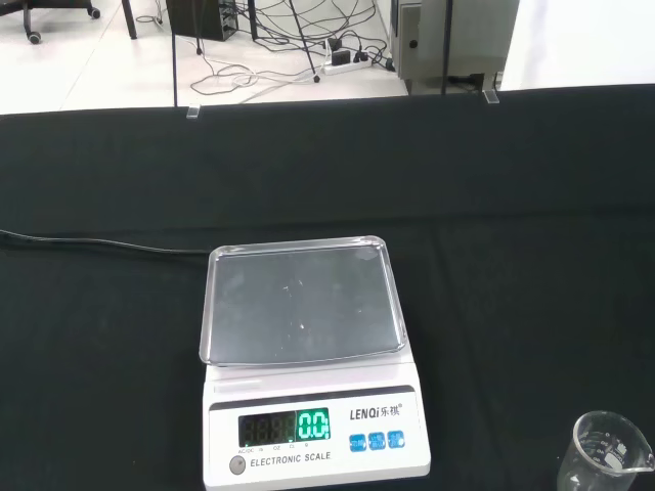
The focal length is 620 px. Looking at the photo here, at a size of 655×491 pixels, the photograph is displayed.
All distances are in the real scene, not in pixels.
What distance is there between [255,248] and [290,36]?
263.1cm

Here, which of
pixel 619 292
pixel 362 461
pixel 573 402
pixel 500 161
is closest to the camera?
pixel 362 461

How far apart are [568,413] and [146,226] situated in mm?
536

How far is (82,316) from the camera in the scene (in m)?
0.685

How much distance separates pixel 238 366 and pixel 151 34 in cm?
290.5

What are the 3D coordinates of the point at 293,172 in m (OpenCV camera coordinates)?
(-0.053, -0.106, 0.890)

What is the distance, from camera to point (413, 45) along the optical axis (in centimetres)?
225.5

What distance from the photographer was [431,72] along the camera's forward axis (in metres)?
2.304

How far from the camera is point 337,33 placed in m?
3.090

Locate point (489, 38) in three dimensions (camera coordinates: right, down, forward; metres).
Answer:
(0.557, -0.730, 2.205)

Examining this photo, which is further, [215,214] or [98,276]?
[215,214]

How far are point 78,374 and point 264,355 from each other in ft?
0.677

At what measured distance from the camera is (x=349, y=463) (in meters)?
0.517

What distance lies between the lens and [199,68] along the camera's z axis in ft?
9.257

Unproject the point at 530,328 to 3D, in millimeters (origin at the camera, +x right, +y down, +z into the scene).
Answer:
(209, 86, 657)

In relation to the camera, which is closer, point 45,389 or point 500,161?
point 45,389

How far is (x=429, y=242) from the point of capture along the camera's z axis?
76.5cm

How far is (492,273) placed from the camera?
28.42 inches

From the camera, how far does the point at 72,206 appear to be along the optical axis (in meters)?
0.837

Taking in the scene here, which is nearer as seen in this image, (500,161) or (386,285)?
(386,285)

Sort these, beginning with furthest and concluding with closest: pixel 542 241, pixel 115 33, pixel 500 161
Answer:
pixel 115 33, pixel 500 161, pixel 542 241

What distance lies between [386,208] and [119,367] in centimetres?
38.4

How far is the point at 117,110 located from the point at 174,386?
589 millimetres
